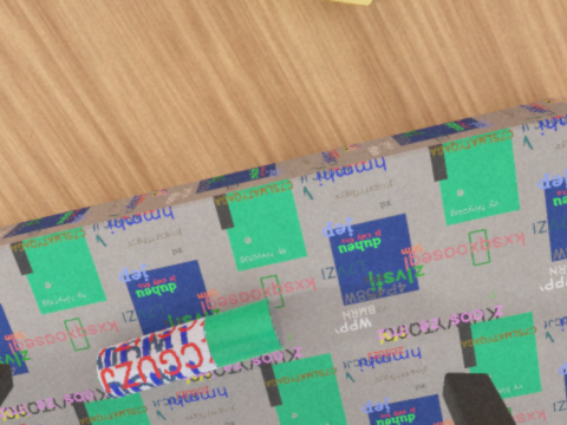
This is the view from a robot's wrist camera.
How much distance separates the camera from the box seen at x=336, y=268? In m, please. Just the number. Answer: 0.172
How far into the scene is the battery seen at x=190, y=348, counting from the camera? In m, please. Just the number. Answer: 0.164
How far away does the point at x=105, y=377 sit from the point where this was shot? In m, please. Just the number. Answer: 0.166
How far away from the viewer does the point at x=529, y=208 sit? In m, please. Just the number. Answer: 0.168
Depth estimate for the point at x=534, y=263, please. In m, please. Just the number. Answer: 0.173
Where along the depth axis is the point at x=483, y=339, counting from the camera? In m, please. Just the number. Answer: 0.180
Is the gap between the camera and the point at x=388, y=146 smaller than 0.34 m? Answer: Yes.
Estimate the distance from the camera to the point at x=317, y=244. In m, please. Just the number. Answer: 0.170
